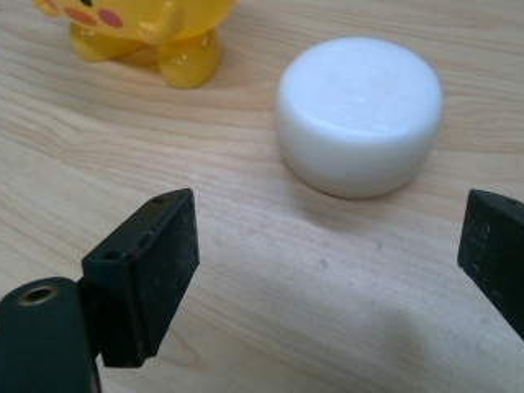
The actual distance between the yellow bowl at x=149, y=27 and the puck at x=361, y=112 is close to 10 cm.
The z-distance from the camera to the yellow bowl at x=149, y=27 is 15 cm.
Edge to edge, the puck at x=361, y=112 spans 6 cm.
From the lens, the puck at x=361, y=112 is about 13 cm away.
